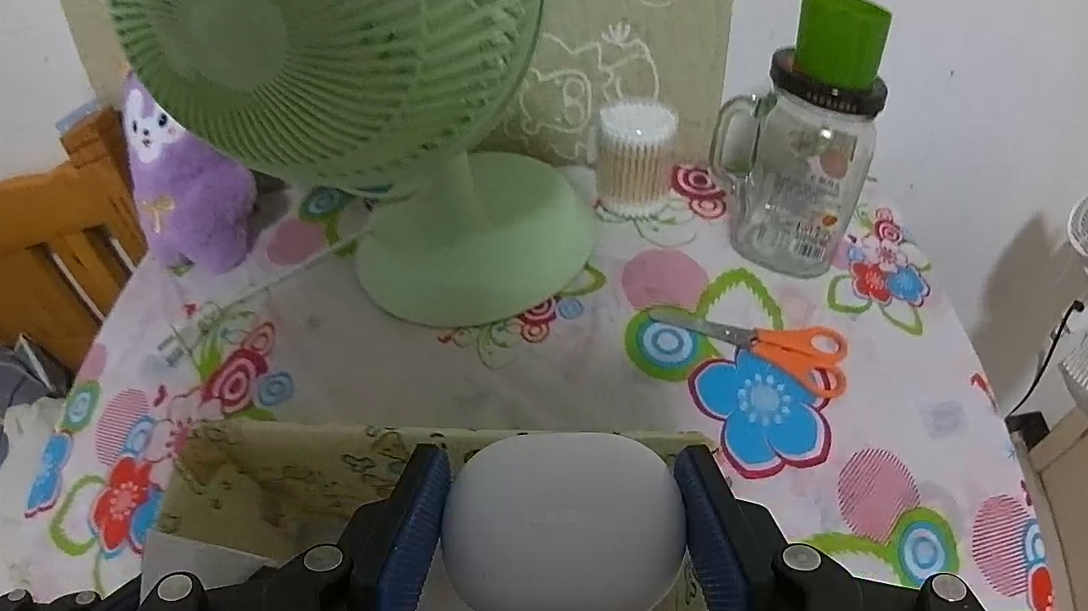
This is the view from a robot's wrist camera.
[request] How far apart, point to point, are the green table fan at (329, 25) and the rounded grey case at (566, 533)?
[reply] 163mm
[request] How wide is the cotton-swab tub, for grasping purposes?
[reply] 55mm
